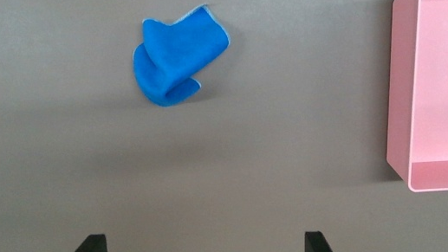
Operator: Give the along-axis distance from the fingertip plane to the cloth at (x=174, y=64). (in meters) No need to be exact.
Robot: About 0.37 m
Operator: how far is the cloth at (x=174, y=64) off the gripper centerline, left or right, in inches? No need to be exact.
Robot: Left by 3 in
